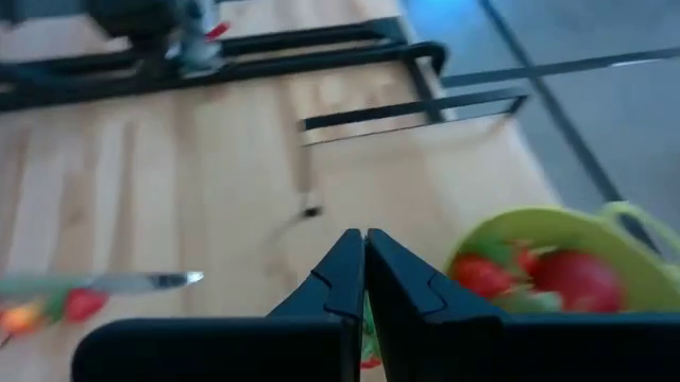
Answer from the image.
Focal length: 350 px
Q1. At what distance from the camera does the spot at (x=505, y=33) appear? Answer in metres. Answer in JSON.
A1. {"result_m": 1.884}

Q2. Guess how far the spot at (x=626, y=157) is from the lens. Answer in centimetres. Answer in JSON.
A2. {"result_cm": 157.1}

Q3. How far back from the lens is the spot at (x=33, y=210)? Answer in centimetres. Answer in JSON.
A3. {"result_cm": 40.3}

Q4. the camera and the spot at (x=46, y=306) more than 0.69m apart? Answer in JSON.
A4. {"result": false}

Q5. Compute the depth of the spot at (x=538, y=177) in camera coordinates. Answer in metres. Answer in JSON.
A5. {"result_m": 0.364}

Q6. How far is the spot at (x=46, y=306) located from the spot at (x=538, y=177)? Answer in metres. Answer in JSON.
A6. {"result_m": 0.533}

